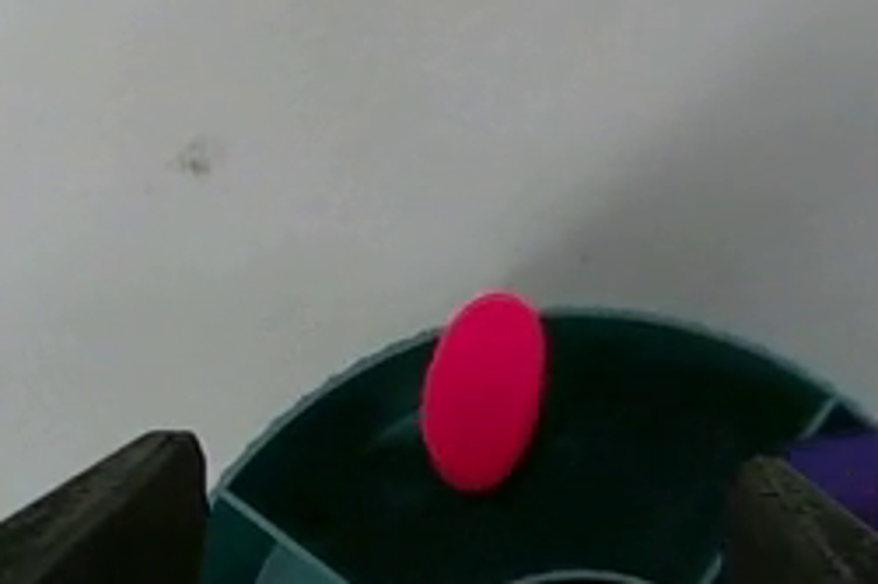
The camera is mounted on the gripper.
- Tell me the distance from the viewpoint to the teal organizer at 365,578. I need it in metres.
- around 0.225 metres
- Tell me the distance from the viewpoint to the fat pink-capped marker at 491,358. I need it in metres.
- around 0.203 metres
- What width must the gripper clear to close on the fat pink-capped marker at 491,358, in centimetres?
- around 1.8 centimetres
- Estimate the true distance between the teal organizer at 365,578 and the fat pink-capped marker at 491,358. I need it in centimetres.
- around 4.8 centimetres
